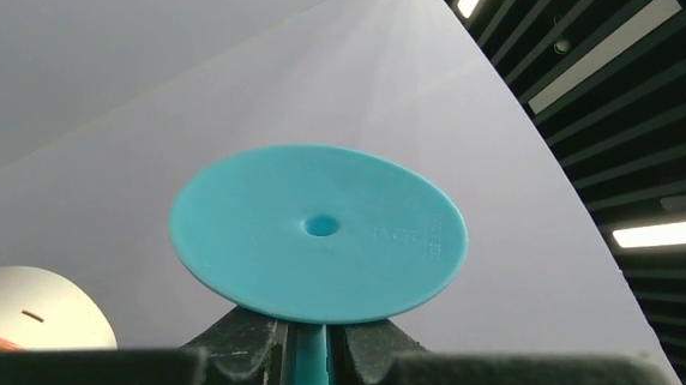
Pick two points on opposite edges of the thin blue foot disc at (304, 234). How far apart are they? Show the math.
Actual size: about 6.6 cm
Endpoints: (172, 234), (465, 234)
Size in pixels = 465 - 172 = 293 px
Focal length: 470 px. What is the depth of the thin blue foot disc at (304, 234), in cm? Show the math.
Depth = focal length * actual size / size in pixels = 470 * 6.6 / 293 = 10.6 cm
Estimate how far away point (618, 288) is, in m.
0.720
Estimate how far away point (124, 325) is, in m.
0.777
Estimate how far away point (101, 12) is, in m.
0.625
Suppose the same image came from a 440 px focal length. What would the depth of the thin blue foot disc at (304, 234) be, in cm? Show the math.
Depth = focal length * actual size / size in pixels = 440 * 6.6 / 293 = 9.9 cm
